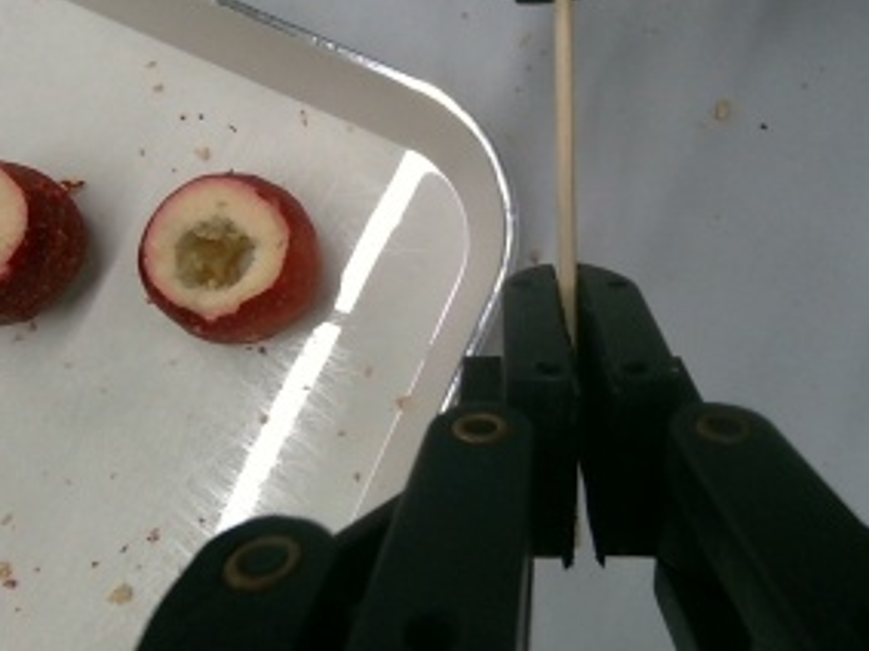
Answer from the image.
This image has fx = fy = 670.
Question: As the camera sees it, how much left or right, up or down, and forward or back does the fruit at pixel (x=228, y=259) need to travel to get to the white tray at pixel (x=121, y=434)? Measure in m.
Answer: left by 0.026, then down by 0.034, then forward by 0.012

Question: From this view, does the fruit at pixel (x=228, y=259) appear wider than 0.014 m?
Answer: yes

